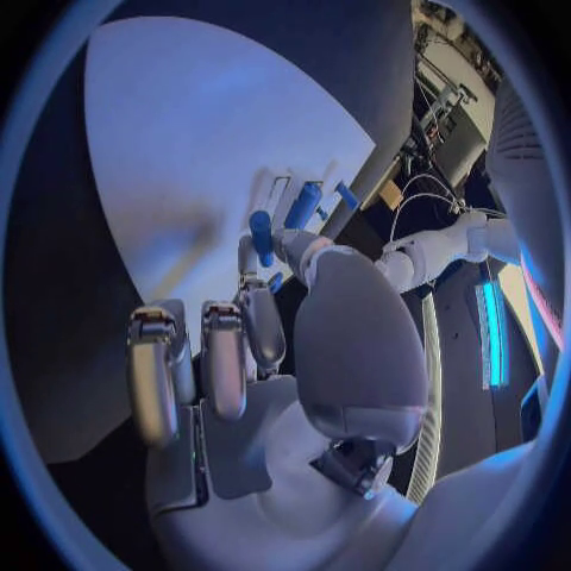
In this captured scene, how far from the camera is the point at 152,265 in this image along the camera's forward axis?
9.4 cm

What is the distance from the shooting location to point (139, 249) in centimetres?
7.7

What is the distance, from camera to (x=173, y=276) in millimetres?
118

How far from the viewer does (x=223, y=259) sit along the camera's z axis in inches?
6.46

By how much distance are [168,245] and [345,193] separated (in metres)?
0.248

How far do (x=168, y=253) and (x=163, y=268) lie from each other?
1.2 cm

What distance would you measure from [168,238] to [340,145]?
8.17 inches

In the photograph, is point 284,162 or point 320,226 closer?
point 284,162

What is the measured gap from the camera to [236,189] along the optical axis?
11.2 centimetres

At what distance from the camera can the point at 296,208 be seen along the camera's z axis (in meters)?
0.156

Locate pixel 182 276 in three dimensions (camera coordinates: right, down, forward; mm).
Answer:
(-90, -6, 129)

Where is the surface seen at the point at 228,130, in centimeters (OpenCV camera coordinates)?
(-3.1, -7.2, 7.4)

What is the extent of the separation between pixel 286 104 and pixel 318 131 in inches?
2.15

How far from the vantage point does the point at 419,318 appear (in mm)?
1940

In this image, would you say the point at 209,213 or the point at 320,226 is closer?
the point at 209,213

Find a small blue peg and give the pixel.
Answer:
[261,236]

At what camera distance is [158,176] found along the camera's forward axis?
0.202ft

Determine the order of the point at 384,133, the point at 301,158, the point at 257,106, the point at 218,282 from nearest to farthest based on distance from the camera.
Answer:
the point at 257,106 < the point at 301,158 < the point at 218,282 < the point at 384,133
